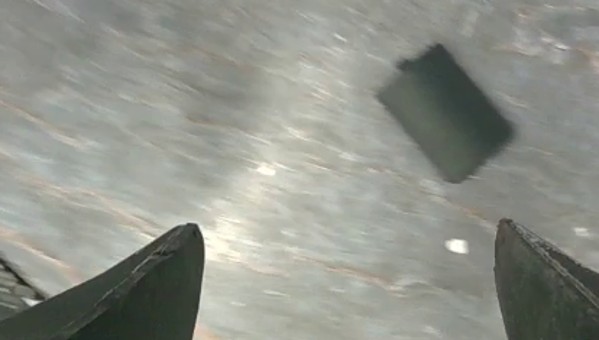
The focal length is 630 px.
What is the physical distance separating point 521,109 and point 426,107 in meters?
0.043

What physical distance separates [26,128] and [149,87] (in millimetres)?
74

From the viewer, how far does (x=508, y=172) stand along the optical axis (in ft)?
0.907

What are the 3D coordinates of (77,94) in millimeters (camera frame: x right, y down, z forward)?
(-116, -40, 339)

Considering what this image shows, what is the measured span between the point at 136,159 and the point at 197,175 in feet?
0.113

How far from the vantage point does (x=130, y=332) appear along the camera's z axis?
0.102 metres

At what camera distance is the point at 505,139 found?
0.897ft

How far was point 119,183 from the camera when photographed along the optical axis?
331 millimetres

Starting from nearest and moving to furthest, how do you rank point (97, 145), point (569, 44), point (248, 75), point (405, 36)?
point (569, 44) < point (405, 36) < point (248, 75) < point (97, 145)

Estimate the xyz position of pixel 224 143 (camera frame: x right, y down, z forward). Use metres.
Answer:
(-0.036, -0.013, 0.315)

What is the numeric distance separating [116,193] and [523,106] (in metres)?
0.207

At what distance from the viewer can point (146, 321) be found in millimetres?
110

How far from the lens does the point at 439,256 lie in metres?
0.285

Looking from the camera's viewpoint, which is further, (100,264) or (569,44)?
(100,264)

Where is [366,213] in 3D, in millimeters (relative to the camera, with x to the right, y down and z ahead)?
(32, 21, 294)

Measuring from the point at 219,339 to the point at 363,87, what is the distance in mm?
142

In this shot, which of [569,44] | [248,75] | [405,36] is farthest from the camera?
[248,75]

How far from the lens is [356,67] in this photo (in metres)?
0.298

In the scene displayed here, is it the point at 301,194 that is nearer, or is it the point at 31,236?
the point at 301,194

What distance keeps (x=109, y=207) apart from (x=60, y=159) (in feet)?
0.126

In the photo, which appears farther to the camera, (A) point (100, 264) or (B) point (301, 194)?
(A) point (100, 264)

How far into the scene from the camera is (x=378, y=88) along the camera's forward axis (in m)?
0.294

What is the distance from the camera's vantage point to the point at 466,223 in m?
0.281
